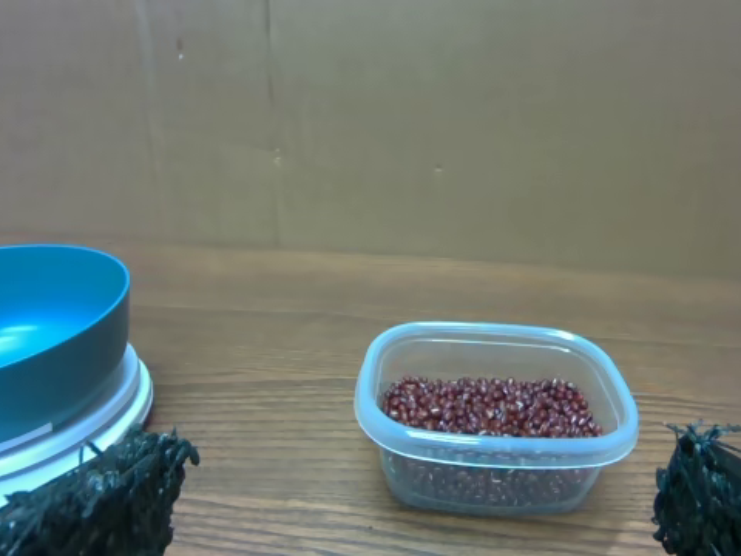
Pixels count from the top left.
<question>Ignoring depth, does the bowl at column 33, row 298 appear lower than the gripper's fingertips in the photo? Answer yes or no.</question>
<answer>No.</answer>
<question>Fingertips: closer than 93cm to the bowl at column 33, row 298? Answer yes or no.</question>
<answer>Yes.</answer>
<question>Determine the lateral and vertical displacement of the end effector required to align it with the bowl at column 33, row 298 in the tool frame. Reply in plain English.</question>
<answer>To center the bowl at column 33, row 298 on the tool axis, the gripper moves 284mm to the left and 91mm down.</answer>
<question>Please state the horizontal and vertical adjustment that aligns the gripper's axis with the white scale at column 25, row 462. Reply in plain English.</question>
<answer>The sideways and vertical offset from the gripper's axis to the white scale at column 25, row 462 is 216mm to the left and 130mm down.</answer>
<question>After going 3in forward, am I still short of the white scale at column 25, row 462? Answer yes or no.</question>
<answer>Yes.</answer>
